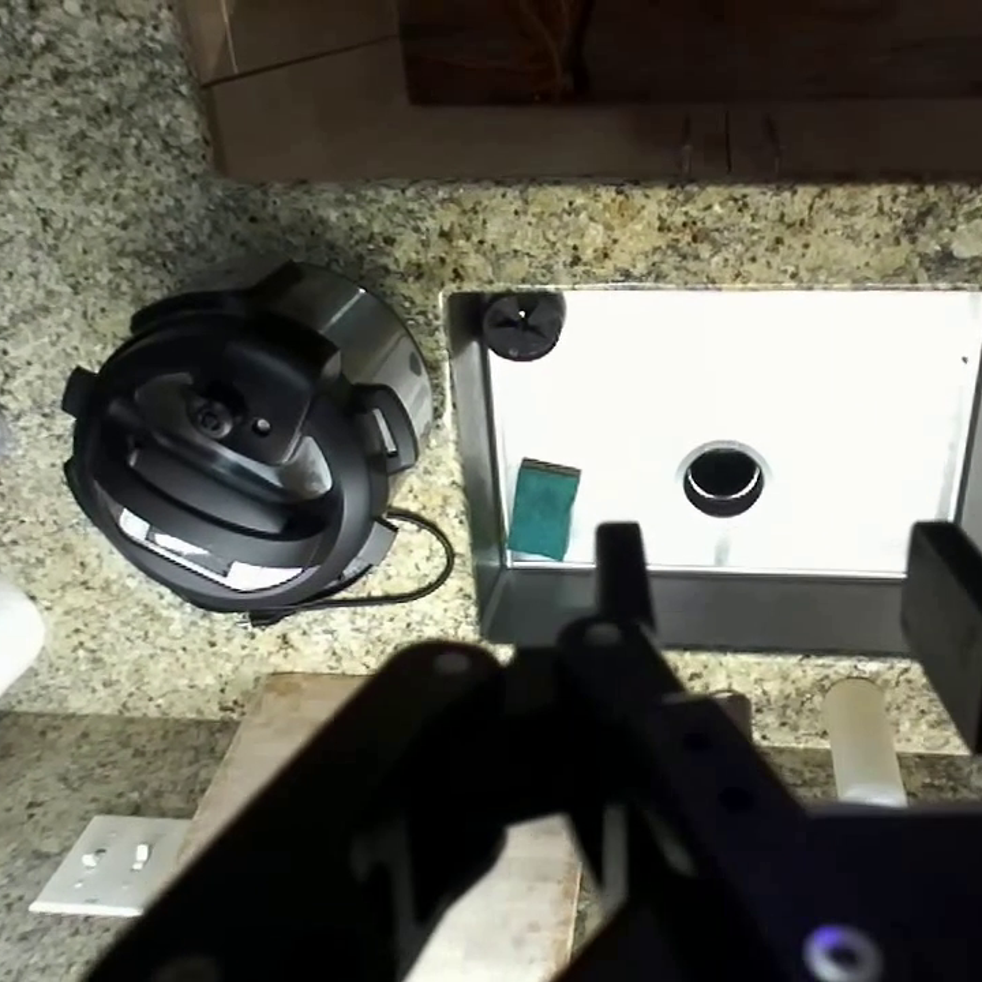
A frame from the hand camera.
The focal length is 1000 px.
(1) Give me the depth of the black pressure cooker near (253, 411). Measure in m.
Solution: 0.68 m
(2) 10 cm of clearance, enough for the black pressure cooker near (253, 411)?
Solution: No
